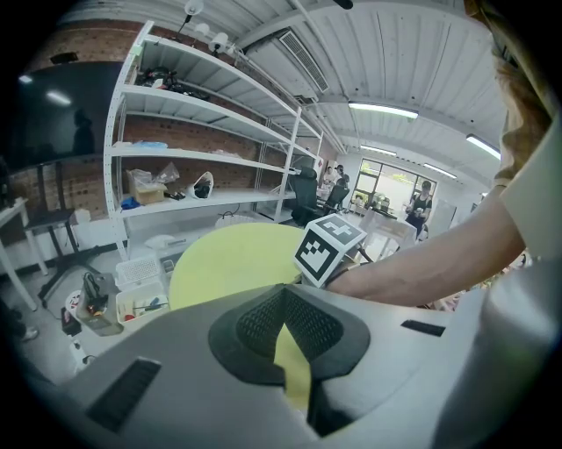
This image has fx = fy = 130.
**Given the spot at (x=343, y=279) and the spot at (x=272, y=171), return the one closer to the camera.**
the spot at (x=343, y=279)

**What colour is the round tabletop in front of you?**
The round tabletop is yellow-green.

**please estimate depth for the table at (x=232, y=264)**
0.34 m

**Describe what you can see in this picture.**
A fisheye view past a gripper's dark fingers shows a round table, a person's arm by a cube with printed markers, a tall white shelving unit against a brick wall, and people and chairs further back in the room.

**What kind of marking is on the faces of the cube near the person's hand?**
Black and white square marker patterns

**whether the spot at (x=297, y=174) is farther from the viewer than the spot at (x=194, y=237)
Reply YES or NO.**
YES

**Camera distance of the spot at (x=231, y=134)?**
1.65 m

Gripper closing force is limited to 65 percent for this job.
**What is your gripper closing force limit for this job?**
The gripper closing force limit is 65 percent.

